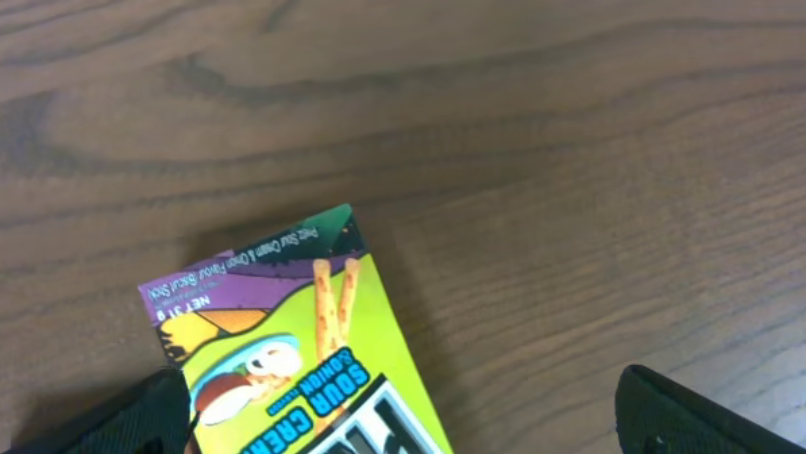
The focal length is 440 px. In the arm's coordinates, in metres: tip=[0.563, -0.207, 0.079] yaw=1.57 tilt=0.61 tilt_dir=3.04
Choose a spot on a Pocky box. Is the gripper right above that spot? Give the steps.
Pocky box: at (272, 316)
Spot straight below the gripper: (384, 371)
Offset right in the picture: about -0.039 m
Offset up in the picture: about 0.018 m
Picture right, in the arm's axes = (cos(yaw), sin(yaw)) = (cos(1.57), sin(1.57)) = (0.001, 1.000)
Picture up, in the arm's axes = (-sin(yaw), cos(yaw)) = (-1.000, 0.001)
Move = offset right * picture right + offset up * picture up = -0.039 * (0.001, 1.000) + 0.018 * (-1.000, 0.001) = (-0.018, -0.039) m
Goal = tip + move = (0.563, -0.207) + (-0.018, -0.039) = (0.545, -0.246) m
Distance to move = sqrt((-0.018)^2 + (-0.039)^2) = 0.043 m
Lined up (within 0.02 m)? 0.043 >= 0.02, so no
